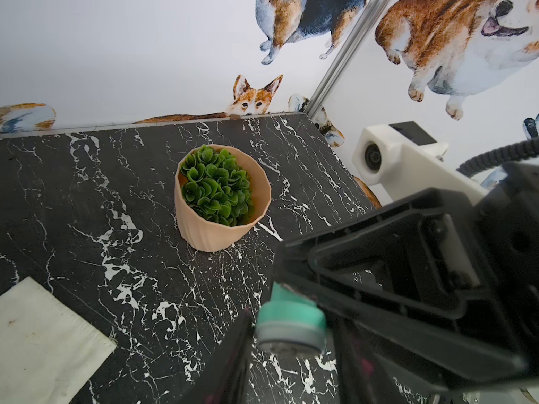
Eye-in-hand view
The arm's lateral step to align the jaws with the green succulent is 10.8cm to the left.
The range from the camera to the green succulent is 31.8cm.
